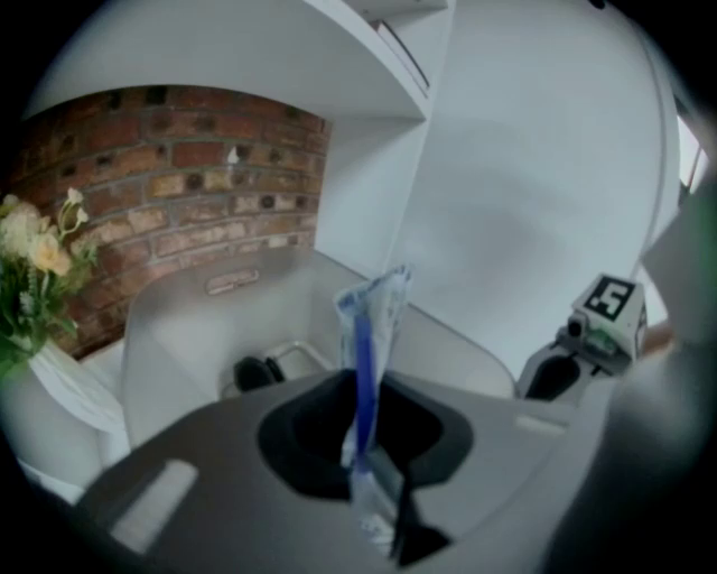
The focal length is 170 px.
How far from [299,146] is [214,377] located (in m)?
0.56

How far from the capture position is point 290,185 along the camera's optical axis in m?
0.39

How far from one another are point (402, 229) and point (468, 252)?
5.38 inches

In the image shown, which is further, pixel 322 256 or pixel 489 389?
pixel 322 256

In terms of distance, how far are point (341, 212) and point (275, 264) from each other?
0.743 ft

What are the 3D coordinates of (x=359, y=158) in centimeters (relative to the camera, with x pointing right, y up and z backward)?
(-0.1, 28.7, -31.9)

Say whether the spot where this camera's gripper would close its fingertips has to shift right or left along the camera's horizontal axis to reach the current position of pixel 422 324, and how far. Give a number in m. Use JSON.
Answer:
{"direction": "right", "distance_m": 0.067}

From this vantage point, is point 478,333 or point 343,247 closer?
point 478,333

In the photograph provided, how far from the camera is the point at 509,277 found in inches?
9.50

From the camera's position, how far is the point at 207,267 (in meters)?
0.18

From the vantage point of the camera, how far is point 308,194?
45.0 cm

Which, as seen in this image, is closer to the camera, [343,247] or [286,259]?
[286,259]

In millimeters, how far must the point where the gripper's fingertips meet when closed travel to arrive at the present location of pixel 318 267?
199

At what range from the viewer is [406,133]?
24.7 cm

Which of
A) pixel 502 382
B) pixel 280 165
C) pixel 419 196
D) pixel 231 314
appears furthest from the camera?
pixel 280 165

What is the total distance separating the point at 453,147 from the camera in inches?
8.60

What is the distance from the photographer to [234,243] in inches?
13.99

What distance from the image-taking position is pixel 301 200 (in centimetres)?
44.4

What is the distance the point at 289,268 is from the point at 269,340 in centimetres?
16.3

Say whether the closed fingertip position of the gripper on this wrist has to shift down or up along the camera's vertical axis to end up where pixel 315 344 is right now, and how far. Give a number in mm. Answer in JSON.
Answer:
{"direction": "down", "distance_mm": 72}

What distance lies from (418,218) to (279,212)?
13.99 inches

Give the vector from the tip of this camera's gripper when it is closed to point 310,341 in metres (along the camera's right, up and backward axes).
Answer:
(-0.118, -0.067, -0.253)

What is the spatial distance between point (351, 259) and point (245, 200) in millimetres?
297

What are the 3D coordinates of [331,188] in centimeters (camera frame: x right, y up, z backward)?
(-7.3, 25.4, -39.1)

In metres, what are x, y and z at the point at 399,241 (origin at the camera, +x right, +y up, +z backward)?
(0.084, 0.099, -0.343)

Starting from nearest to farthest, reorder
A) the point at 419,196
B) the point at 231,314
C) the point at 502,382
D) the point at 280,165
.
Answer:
the point at 502,382 < the point at 231,314 < the point at 419,196 < the point at 280,165

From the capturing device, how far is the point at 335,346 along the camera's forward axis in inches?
12.36
